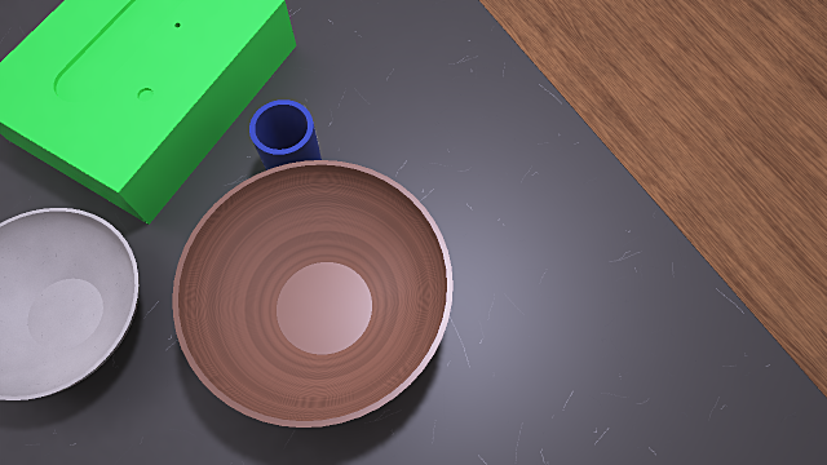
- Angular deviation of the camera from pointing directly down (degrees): 23
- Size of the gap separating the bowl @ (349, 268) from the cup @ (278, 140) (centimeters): 0.8
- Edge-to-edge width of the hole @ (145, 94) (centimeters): 1.2
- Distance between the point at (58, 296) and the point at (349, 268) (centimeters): 22.1
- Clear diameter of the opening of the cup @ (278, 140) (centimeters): 3.9
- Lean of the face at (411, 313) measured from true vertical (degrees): 48
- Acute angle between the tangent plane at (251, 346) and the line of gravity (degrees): 52
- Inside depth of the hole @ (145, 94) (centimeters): 0.3
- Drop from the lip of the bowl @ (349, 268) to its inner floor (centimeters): 5.9
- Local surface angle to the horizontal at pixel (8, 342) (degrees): 35
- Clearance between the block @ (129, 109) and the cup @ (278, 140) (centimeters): 4.6
